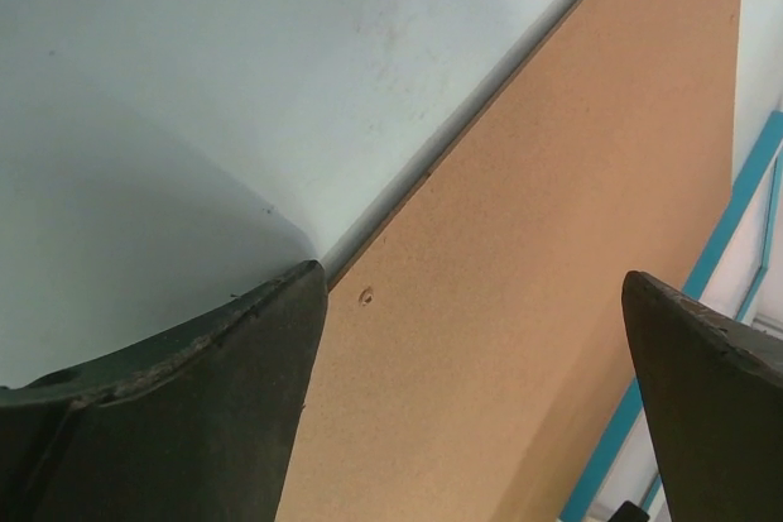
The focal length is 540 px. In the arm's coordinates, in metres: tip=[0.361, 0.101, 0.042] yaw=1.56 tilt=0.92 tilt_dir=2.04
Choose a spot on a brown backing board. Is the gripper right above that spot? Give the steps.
Brown backing board: pixel (475, 370)
Going straight down, the gripper lands at: (395, 249)
Error right in the picture ≈ 0.041 m
Error up in the picture ≈ -0.084 m
Picture right, in the arm's axes = (cos(yaw), sin(yaw)) = (cos(1.56), sin(1.56)) = (0.011, 1.000)
Picture up, in the arm's axes = (-sin(yaw), cos(yaw)) = (-1.000, 0.011)
Move = error right · picture right + error up · picture up = 0.041 · (0.011, 1.000) + (-0.084) · (-1.000, 0.011) = (0.084, 0.040) m
Goal = tip + move = (0.361, 0.101) + (0.084, 0.040) = (0.445, 0.141) m
Length of the move = √(0.084² + 0.040²) = 0.093 m
Lined up (within 0.02 m)? 0.093 ≥ 0.02, so no
